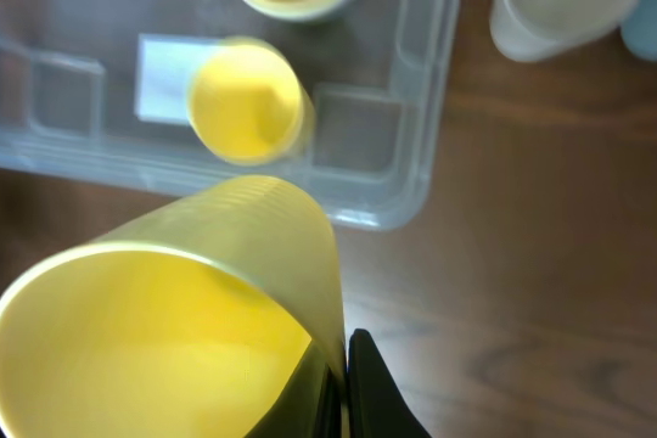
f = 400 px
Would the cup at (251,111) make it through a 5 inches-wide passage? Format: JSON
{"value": true}

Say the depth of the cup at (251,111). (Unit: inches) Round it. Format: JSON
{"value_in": 10}

